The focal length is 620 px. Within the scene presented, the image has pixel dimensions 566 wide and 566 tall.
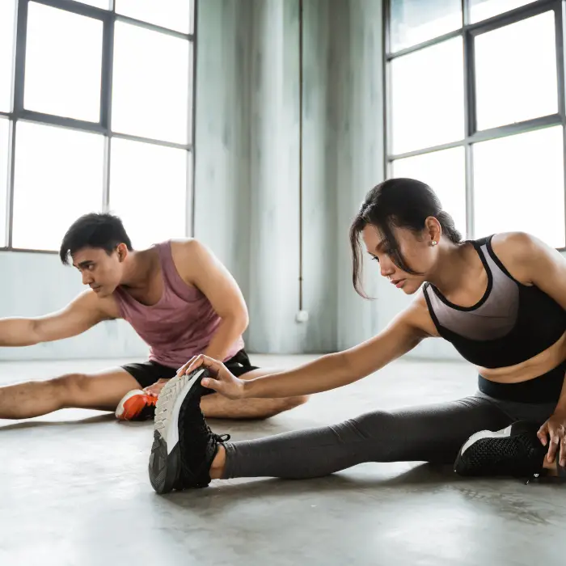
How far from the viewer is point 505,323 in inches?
53.0

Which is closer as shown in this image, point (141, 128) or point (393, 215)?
point (393, 215)

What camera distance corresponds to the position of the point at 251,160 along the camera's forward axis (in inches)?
247

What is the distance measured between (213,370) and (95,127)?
15.1ft

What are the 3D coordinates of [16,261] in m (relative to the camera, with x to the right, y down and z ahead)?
(-2.21, -0.18, 5.13)

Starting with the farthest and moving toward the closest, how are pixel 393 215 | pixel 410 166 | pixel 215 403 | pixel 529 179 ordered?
pixel 410 166, pixel 529 179, pixel 215 403, pixel 393 215

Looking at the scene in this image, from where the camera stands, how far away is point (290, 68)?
20.3 ft

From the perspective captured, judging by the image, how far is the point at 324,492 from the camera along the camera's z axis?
128cm

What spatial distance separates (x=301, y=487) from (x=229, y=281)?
1007 mm

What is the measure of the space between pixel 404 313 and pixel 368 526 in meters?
0.58

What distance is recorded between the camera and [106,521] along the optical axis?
43.1 inches

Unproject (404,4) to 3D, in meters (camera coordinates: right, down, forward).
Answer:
(1.15, -2.64, 5.86)

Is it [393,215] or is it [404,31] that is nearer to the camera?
[393,215]

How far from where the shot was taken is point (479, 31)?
524cm

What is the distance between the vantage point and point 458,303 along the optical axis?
4.56ft

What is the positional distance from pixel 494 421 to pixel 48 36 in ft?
17.1

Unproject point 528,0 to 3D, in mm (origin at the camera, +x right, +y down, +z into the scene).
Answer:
(1957, -2253, 4926)

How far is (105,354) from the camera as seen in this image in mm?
5465

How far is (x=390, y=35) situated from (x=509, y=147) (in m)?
1.82

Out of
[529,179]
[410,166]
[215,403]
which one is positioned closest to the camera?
[215,403]

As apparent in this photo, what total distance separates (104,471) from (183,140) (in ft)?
16.1

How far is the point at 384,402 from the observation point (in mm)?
2717

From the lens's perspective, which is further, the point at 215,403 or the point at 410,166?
the point at 410,166
